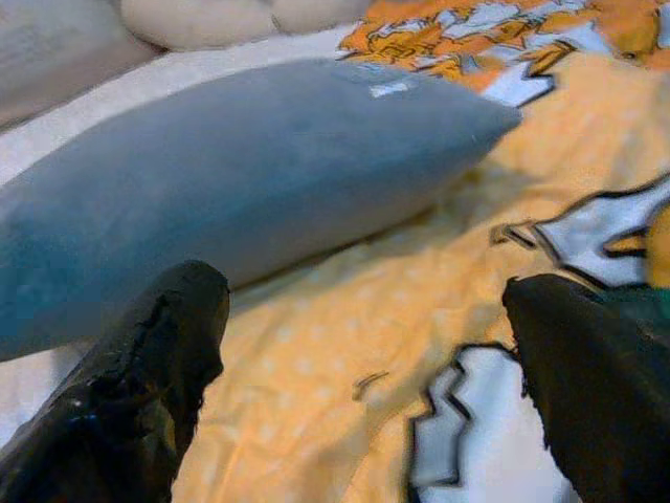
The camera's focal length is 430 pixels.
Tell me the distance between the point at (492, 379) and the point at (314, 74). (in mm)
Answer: 258
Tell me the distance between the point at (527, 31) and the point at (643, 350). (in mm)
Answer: 824
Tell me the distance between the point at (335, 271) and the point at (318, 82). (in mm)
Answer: 149
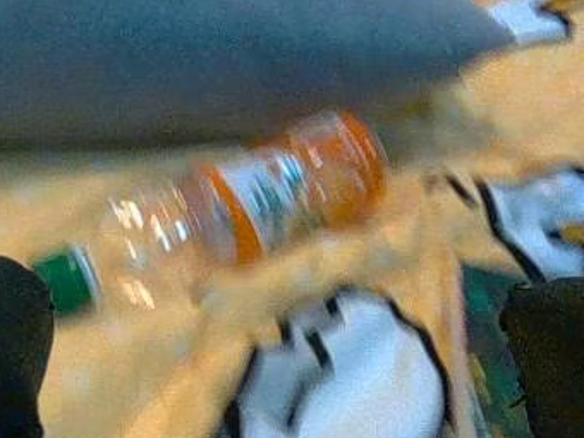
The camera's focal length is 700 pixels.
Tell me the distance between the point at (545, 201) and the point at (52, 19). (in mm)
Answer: 269
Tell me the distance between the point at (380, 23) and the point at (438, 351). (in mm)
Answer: 183
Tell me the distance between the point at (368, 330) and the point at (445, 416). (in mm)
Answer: 51
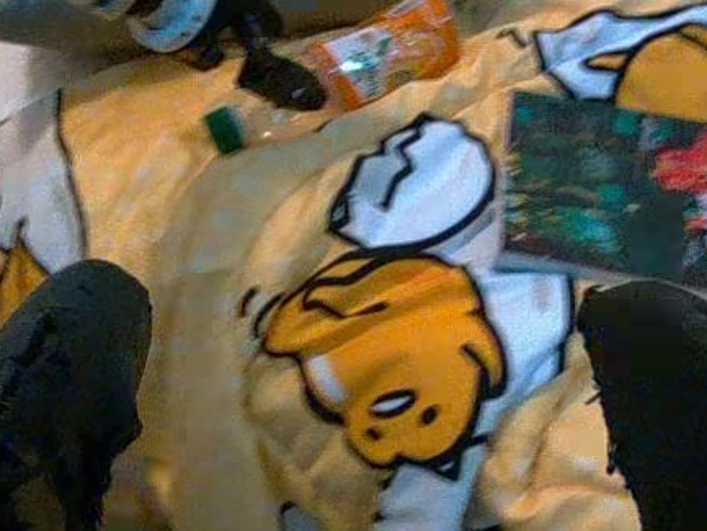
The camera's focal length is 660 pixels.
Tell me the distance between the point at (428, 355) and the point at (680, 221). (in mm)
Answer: 159
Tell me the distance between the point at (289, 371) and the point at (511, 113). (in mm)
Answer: 210
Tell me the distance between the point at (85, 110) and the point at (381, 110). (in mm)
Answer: 228
